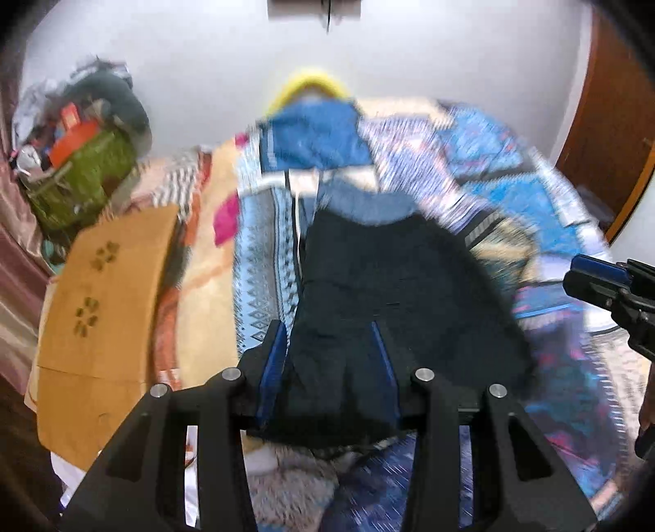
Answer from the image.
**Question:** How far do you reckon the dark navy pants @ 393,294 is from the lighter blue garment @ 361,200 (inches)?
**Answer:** 6.7

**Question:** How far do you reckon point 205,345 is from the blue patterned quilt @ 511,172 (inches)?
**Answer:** 24.6

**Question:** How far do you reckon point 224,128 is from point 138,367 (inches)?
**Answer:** 47.8

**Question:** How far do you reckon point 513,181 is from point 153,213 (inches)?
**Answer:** 29.5

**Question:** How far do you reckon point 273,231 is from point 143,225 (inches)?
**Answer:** 11.7

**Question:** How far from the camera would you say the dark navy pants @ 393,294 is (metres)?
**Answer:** 0.238

